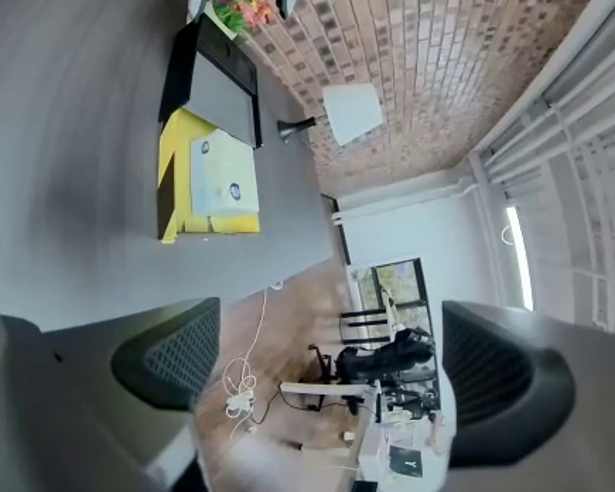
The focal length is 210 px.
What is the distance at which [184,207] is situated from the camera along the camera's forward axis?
1.026ft

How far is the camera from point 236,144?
0.32 metres

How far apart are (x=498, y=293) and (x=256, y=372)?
323.9 centimetres

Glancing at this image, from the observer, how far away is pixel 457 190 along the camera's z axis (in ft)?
9.28

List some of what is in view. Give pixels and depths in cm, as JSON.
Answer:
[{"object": "box", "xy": [219, 176], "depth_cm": 29.5}]

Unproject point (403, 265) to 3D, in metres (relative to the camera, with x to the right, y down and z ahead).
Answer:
(1.674, 0.377, 3.580)

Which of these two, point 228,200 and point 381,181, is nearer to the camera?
point 228,200

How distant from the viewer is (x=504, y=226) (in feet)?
7.45

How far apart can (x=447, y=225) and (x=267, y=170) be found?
3514 millimetres

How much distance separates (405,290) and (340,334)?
149.4 cm

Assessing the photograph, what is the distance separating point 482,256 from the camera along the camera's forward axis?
9.621ft

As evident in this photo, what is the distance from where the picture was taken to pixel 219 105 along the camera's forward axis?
1.061ft

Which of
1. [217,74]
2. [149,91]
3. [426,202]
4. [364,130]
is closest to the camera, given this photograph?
[149,91]

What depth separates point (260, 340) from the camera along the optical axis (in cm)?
153.5

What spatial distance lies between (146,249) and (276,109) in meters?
0.67

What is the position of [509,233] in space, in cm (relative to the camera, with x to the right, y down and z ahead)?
(279.0, -3.1, 226.8)

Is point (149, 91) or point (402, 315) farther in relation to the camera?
point (402, 315)

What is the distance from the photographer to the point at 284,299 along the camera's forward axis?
1914mm
